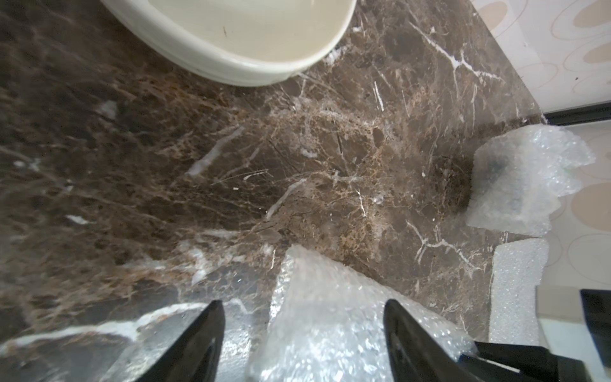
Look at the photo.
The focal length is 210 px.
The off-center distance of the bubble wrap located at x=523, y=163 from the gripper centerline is 9.8in right.
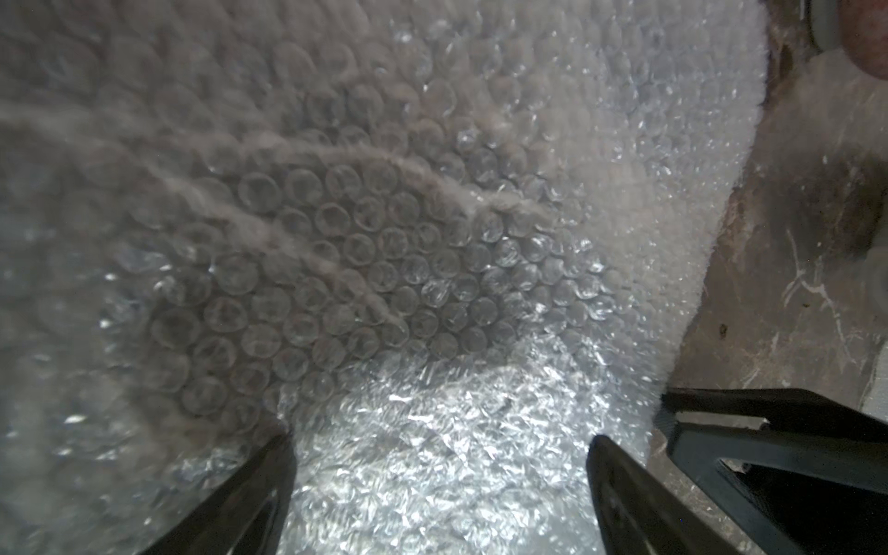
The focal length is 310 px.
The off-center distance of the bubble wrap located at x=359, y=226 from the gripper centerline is 1.0in left.
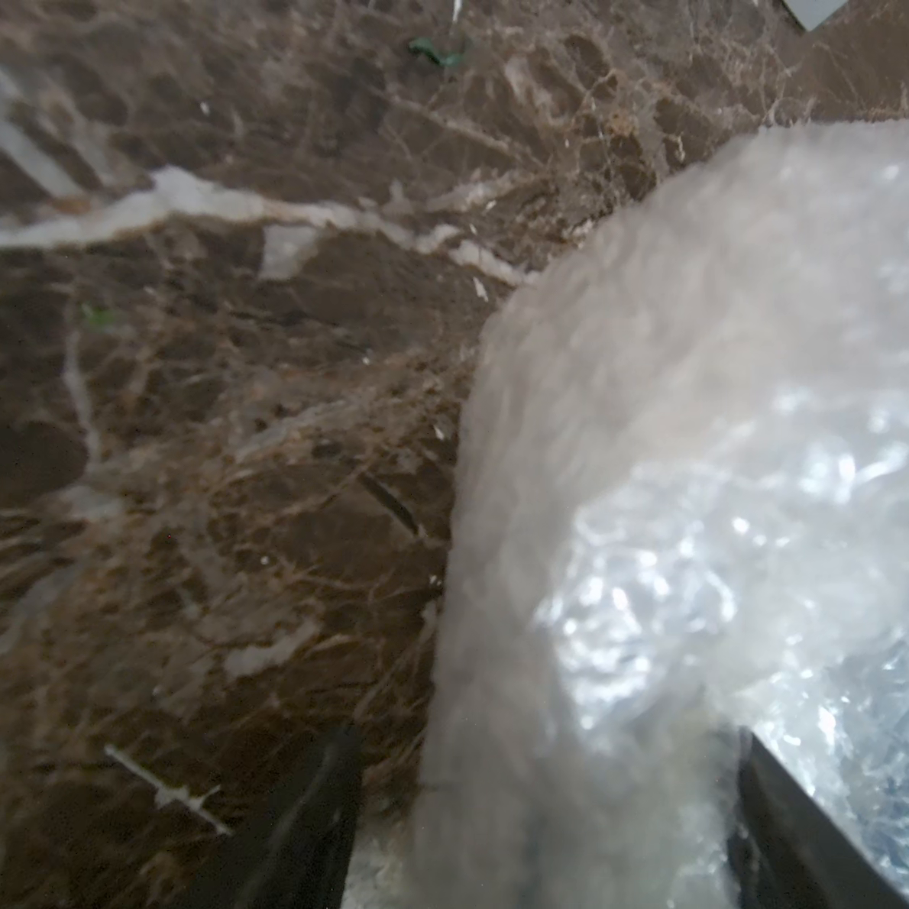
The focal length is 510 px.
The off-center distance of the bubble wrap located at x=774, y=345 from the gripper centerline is 1.1in right.
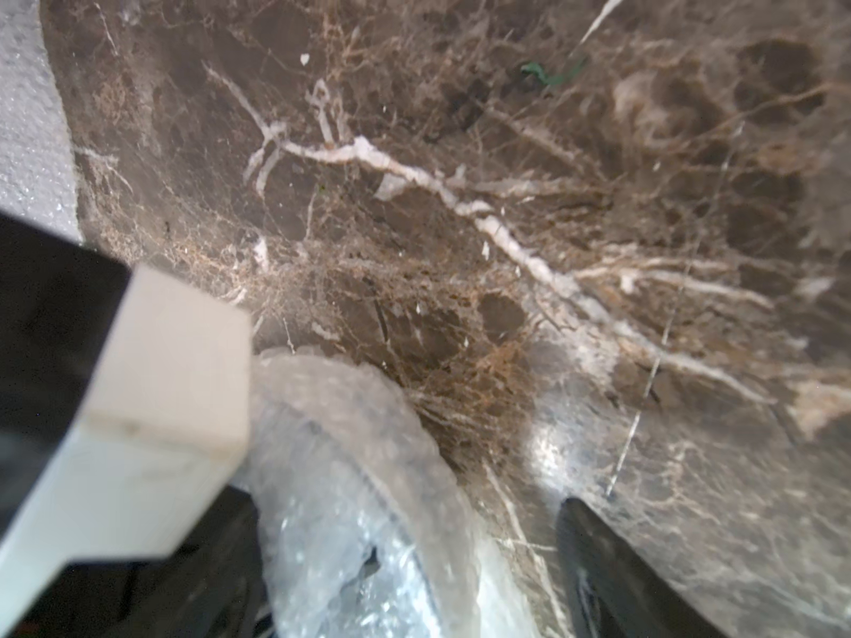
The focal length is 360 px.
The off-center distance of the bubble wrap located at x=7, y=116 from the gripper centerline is 10.9in left.
